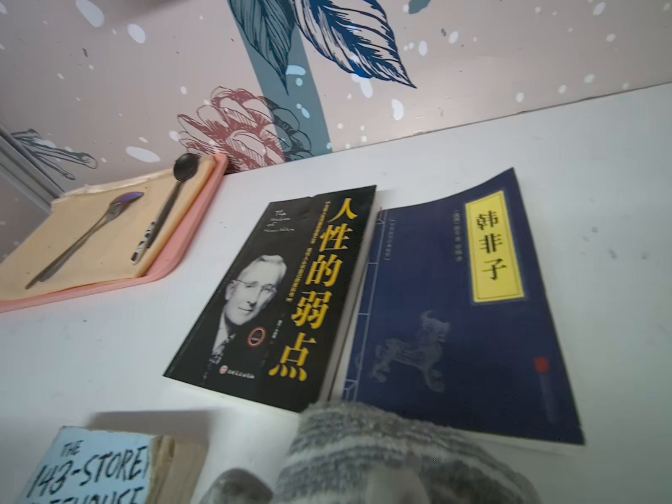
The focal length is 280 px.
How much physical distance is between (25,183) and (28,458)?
1.862 feet

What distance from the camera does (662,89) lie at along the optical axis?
0.306 meters

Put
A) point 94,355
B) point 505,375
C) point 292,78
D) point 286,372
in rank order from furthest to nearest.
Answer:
1. point 292,78
2. point 94,355
3. point 286,372
4. point 505,375

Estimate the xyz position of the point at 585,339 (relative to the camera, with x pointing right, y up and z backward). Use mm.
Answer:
(146, -48, -166)

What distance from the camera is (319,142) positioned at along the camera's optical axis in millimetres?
434

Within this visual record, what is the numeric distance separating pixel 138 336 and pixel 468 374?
29.6 centimetres

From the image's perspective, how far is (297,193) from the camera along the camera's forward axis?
0.387m

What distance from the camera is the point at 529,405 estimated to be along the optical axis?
0.160 metres

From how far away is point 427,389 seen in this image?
0.576 feet

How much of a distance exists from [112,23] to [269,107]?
0.222 meters

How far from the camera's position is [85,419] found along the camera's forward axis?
0.234m

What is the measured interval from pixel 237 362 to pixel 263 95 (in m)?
0.346

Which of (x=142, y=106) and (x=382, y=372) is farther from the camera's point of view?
(x=142, y=106)

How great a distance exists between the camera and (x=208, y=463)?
7.44 inches

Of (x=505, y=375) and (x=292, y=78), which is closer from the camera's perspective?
(x=505, y=375)

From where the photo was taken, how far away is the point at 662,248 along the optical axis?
0.611ft

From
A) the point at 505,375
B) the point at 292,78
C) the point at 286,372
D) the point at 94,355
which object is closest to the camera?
the point at 505,375

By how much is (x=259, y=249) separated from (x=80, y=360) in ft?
0.668

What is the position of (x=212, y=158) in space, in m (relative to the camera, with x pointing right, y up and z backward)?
(-0.205, 0.144, -0.466)

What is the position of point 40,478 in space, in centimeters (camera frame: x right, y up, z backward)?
(-20.4, -14.5, -19.2)

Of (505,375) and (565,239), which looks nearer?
(505,375)

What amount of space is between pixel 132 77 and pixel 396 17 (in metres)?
0.384

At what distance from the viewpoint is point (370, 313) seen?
21.9cm
